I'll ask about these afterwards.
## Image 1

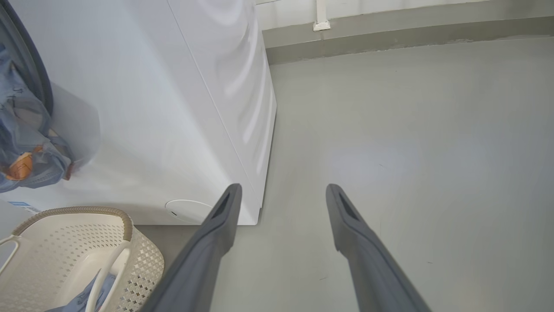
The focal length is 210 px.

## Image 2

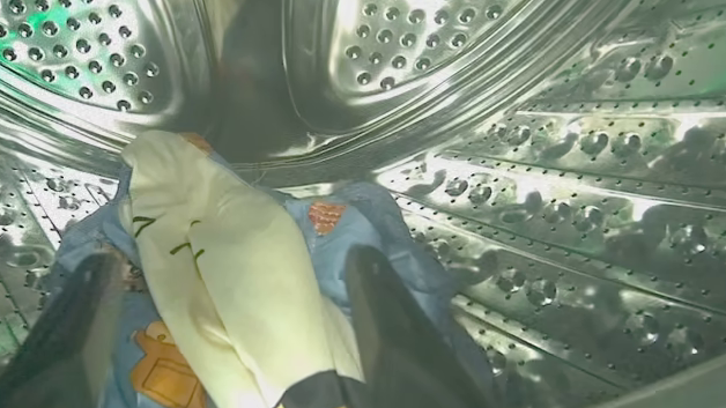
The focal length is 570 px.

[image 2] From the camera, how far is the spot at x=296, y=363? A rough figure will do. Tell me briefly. 214 mm.
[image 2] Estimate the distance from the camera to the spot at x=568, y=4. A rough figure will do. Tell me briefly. The spot at x=568, y=4 sits about 353 mm away.
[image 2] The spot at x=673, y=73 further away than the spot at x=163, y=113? No
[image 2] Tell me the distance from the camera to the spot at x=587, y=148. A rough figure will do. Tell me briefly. Looks like 333 mm.
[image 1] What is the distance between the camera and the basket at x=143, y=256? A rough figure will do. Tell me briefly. Close to 348 mm.
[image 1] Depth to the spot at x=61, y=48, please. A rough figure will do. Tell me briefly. That's 183 mm.
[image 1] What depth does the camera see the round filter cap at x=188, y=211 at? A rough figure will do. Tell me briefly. It's roughly 395 mm from the lens.
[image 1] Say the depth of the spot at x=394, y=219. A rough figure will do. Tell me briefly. About 390 mm.
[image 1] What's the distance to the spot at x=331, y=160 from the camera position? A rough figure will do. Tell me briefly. That's 513 mm.
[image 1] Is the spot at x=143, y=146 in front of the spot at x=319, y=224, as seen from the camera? Yes
